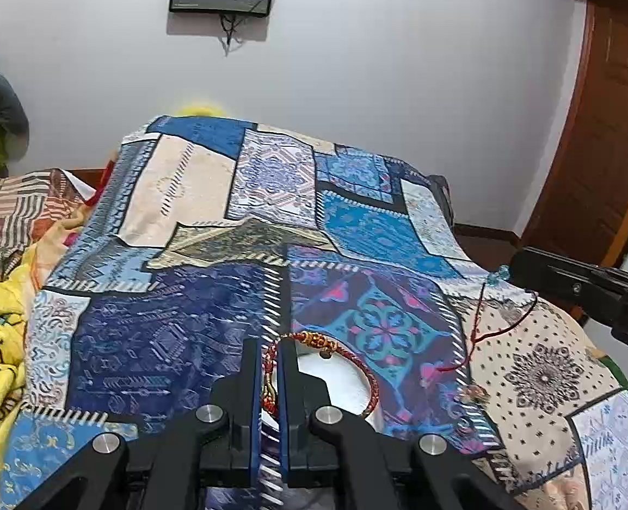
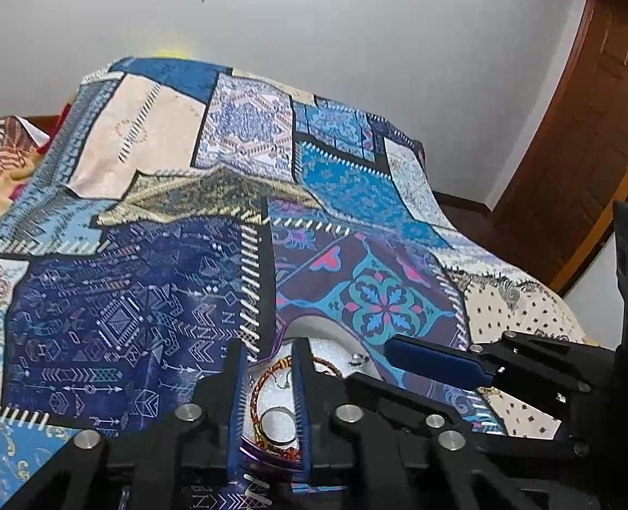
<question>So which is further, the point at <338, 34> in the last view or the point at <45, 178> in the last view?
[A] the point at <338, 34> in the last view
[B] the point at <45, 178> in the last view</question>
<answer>A</answer>
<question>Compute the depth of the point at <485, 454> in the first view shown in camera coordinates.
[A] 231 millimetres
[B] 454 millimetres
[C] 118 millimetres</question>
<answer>A</answer>
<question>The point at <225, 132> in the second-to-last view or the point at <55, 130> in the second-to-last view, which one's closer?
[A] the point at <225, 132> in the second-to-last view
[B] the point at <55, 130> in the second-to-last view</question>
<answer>A</answer>
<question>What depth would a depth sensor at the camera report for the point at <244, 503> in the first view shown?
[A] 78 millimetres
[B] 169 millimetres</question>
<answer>B</answer>
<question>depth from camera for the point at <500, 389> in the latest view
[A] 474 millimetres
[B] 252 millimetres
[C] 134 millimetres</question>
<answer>C</answer>
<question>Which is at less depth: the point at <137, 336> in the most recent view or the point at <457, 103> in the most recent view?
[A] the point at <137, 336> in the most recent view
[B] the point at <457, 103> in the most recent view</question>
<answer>A</answer>
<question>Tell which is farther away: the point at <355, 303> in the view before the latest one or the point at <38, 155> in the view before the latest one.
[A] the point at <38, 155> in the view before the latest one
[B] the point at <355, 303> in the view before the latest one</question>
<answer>A</answer>
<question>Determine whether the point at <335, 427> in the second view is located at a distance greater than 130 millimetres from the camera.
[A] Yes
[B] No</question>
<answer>B</answer>
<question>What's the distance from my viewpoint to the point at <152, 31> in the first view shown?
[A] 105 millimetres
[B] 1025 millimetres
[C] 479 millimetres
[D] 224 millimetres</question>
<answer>B</answer>
